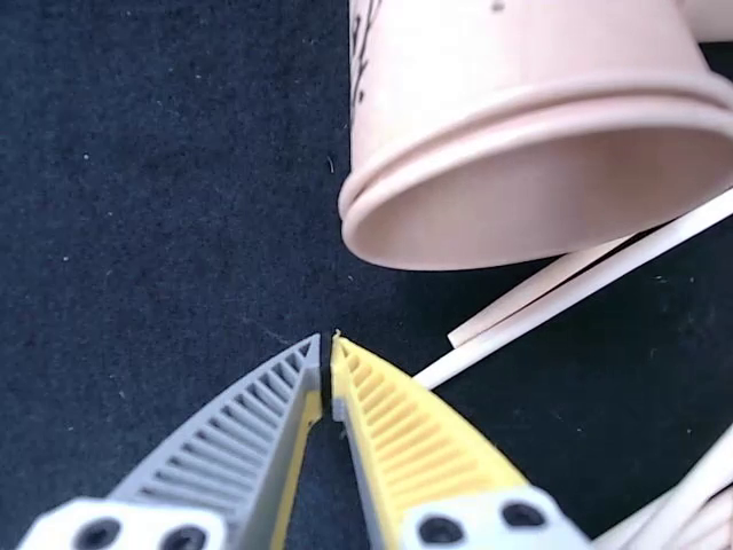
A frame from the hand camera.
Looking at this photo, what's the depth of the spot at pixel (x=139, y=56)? It's 149 millimetres away.
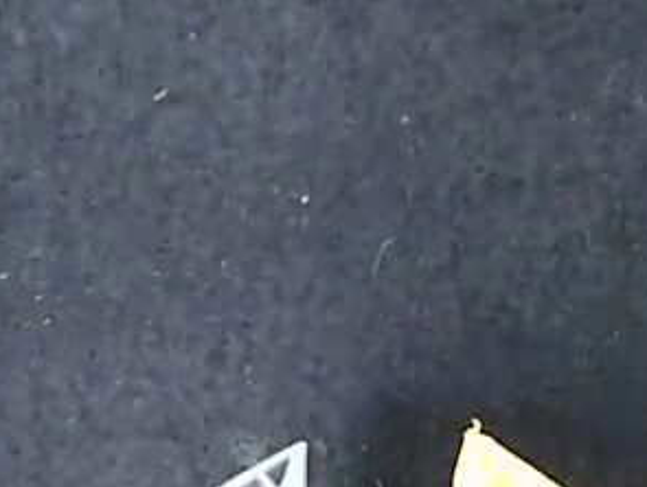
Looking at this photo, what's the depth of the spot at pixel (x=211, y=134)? It's 141 millimetres away.
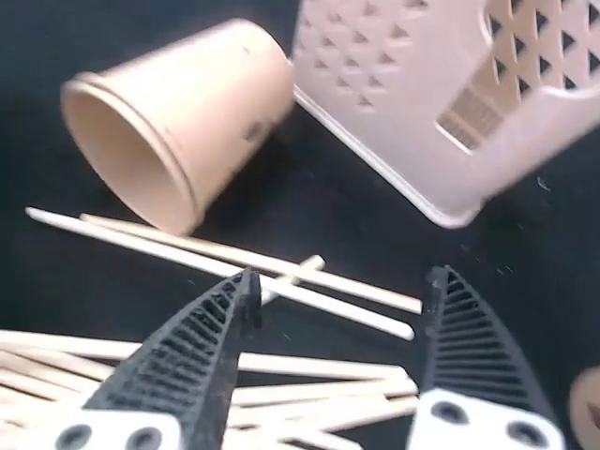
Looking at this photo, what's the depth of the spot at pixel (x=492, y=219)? It's 251 millimetres away.
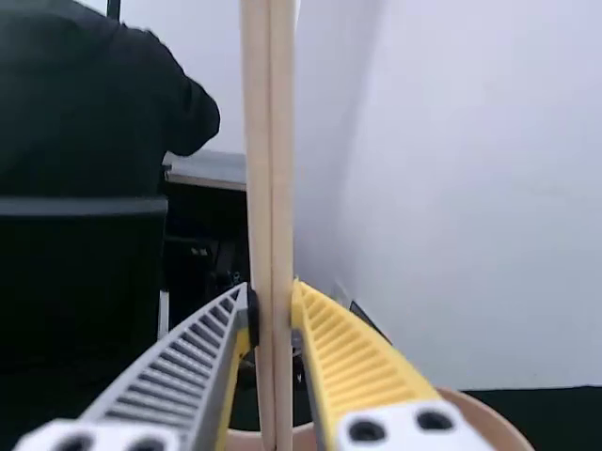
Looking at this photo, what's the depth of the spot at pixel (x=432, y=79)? It's 1037 millimetres away.
